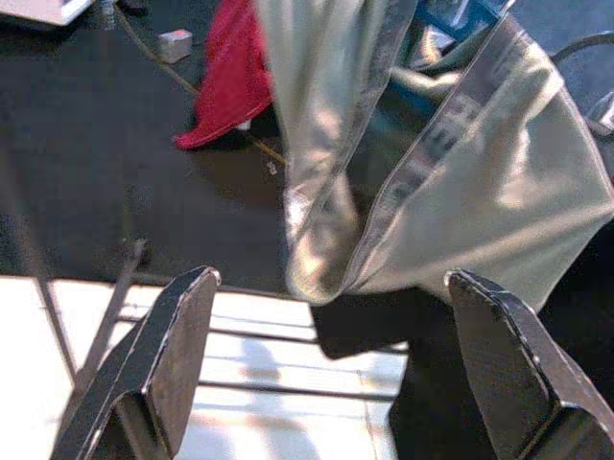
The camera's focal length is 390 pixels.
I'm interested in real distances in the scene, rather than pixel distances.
distance between the spot at pixel (578, 378) and the spot at pixel (484, 286) - 3 centimetres
distance camera to the spot at pixel (17, 387) - 77 centimetres
estimated 3D distance, the spot at pixel (313, 412) to the spot at pixel (494, 333) - 83 centimetres
farthest of the spot at pixel (494, 333) and the spot at pixel (245, 353) - the spot at pixel (245, 353)
dist the spot at pixel (17, 387) to the spot at pixel (245, 353) - 44 centimetres
larger camera distance the spot at pixel (313, 412) or the spot at pixel (484, 286) - the spot at pixel (313, 412)
